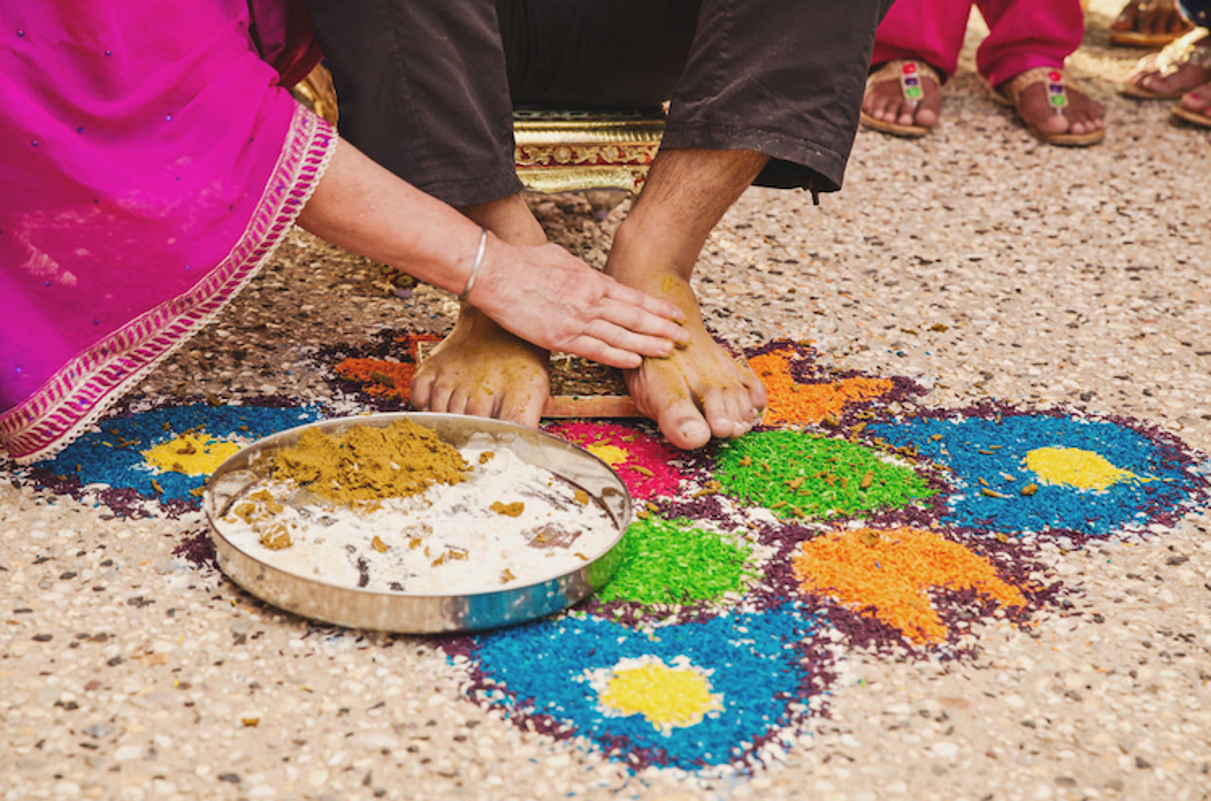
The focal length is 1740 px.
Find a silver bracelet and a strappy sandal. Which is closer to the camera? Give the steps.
Silver bracelet: pixel (475, 265), depth ≈ 125.6 cm
Strappy sandal: pixel (1053, 100), depth ≈ 219.3 cm
Depths: 125.6 < 219.3
Answer: silver bracelet
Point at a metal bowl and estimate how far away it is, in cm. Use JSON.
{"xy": [415, 603], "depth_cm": 105.3}
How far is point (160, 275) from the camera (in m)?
1.18
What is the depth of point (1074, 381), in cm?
144.8
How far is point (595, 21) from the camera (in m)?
1.45
